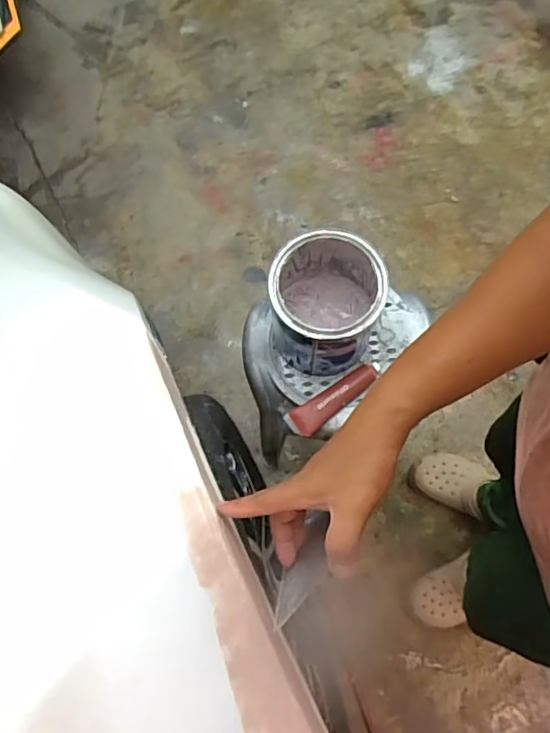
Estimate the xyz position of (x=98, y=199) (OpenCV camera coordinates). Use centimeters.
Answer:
(-50.8, -48.2, 163.5)

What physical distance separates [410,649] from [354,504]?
1.000 metres

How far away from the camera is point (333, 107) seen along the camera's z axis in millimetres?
1637

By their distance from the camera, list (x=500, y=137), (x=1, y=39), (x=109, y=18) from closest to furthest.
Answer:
(x=1, y=39), (x=500, y=137), (x=109, y=18)

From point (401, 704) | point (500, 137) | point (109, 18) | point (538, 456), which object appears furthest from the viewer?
point (109, 18)

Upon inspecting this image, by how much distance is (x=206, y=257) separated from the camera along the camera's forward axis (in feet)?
4.999

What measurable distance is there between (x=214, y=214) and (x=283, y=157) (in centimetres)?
26.3

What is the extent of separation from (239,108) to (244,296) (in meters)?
0.606

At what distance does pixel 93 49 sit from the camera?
1.753m

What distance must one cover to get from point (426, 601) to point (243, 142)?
1.287 meters

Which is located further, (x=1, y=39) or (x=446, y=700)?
(x=1, y=39)

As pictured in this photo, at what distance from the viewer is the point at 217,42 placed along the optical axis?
1.715 metres

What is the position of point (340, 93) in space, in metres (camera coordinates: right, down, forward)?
(0.190, -0.795, 1.648)

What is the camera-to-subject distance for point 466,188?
1551mm

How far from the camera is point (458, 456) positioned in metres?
1.296

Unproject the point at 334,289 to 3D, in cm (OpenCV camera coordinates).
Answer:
(10.0, -12.8, 94.6)

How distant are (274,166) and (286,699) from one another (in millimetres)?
1429

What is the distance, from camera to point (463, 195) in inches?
61.05

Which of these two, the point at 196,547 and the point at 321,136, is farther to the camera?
the point at 321,136

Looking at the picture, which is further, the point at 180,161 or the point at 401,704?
the point at 180,161

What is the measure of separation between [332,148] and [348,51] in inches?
13.00

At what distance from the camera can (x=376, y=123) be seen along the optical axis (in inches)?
63.44

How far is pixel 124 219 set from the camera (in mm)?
1578
